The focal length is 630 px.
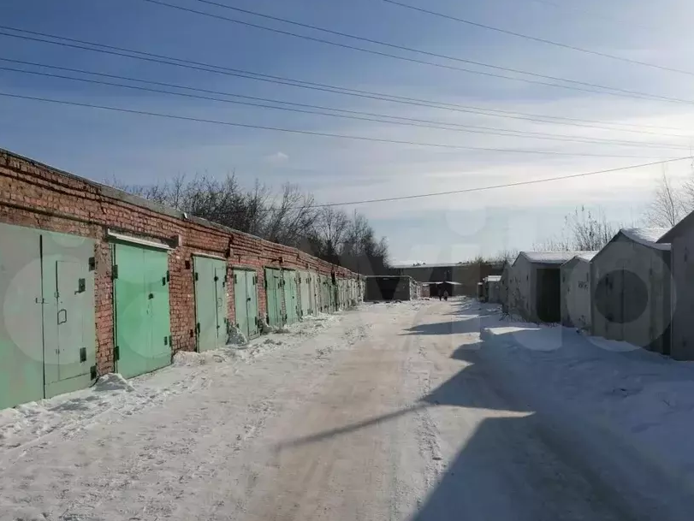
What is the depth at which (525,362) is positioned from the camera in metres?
13.0

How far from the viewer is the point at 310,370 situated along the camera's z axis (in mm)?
12179

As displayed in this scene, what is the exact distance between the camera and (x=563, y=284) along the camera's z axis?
2183 cm

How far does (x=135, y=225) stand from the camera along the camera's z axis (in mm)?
11334

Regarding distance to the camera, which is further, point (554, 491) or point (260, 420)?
point (260, 420)

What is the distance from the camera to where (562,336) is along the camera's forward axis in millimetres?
17455

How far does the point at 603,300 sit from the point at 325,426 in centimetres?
1122

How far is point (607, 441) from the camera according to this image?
670 cm

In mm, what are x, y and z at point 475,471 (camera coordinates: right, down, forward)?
(1149, 1893, 5580)

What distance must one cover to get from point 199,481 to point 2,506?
1492mm

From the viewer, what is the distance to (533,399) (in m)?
9.24

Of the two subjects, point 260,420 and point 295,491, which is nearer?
point 295,491

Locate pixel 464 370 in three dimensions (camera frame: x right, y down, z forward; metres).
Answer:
(2.28, 2.15, 12.19)

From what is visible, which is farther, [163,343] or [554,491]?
[163,343]

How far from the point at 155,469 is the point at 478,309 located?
38.8 meters

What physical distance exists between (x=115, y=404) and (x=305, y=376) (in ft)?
12.5

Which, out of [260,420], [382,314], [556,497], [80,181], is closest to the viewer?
[556,497]

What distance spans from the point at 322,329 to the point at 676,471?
62.4 feet

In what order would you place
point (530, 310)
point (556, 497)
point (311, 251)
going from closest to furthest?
point (556, 497) → point (530, 310) → point (311, 251)

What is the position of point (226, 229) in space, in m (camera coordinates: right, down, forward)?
(-3.34, -0.84, 17.44)

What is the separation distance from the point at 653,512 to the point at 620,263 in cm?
1150

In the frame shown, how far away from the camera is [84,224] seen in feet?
31.0

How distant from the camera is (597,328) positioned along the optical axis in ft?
55.2
